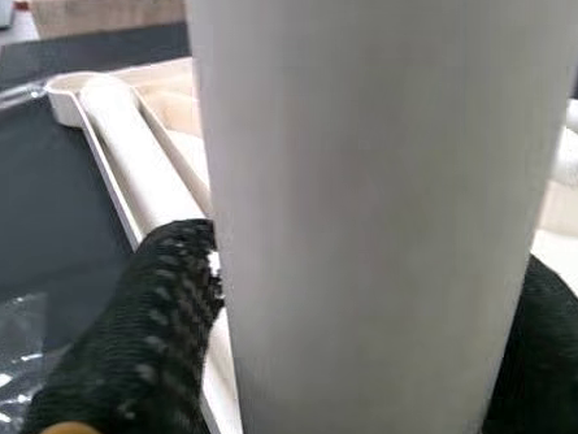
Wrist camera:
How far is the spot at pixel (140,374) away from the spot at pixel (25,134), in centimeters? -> 50.3 cm
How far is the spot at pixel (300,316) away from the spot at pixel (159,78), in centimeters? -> 52.3 cm
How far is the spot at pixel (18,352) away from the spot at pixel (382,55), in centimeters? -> 29.0 cm
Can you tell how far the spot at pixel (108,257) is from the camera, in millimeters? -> 342 mm
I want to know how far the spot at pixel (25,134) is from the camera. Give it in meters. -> 0.496 m
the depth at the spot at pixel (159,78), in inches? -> 21.1 in
